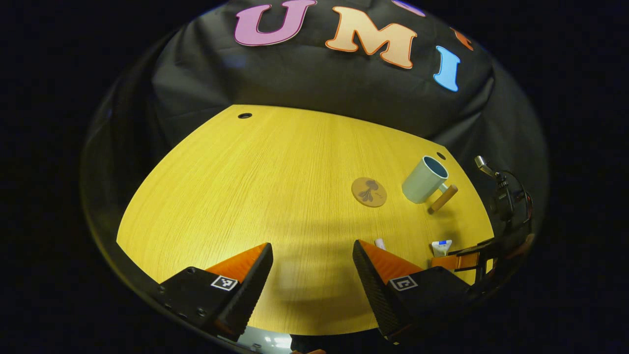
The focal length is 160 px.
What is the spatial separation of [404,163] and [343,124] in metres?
0.271

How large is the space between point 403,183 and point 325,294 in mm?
345

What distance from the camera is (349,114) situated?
55.8 centimetres

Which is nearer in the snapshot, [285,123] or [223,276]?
[223,276]

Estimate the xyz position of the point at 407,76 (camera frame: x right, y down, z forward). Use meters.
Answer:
(0.338, -0.428, 0.368)

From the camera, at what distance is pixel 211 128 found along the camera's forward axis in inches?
16.60

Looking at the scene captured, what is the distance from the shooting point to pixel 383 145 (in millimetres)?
492

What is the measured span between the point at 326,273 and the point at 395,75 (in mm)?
669

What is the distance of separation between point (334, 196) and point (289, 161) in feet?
0.475

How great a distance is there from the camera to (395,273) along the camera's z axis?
8.2 cm

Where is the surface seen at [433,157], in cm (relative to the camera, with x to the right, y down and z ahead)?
(49.8, -11.4, 50.6)

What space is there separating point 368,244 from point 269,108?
0.631m

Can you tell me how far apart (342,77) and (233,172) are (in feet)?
1.605

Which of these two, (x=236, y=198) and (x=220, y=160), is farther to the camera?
(x=220, y=160)

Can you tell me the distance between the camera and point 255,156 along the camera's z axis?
0.359m

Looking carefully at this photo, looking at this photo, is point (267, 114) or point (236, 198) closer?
point (236, 198)

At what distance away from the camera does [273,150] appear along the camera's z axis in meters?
0.385

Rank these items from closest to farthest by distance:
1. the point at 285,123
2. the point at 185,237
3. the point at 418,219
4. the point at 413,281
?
the point at 413,281, the point at 185,237, the point at 418,219, the point at 285,123

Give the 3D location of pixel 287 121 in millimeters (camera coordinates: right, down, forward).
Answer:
(-89, -237, 505)

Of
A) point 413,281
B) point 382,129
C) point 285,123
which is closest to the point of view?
point 413,281

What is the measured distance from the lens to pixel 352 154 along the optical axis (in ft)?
1.401

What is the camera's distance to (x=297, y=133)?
0.455 metres

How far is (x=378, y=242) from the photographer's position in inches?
9.77
